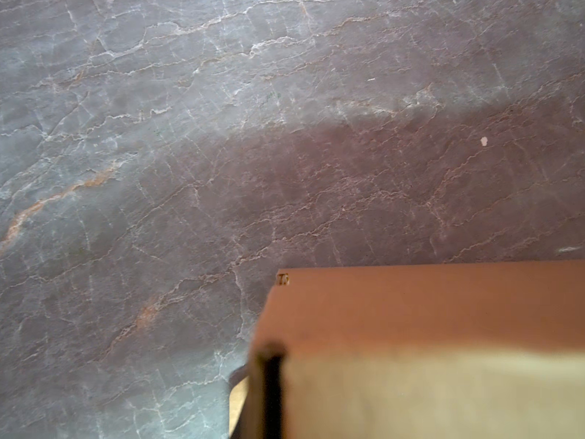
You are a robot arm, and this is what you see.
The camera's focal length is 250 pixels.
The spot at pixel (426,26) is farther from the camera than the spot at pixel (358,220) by 4 cm.
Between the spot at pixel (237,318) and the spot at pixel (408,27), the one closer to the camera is the spot at pixel (237,318).
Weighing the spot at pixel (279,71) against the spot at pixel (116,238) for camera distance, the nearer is the spot at pixel (116,238).
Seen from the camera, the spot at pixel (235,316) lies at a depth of 16 cm.
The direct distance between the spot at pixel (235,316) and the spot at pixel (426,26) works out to 27 cm.
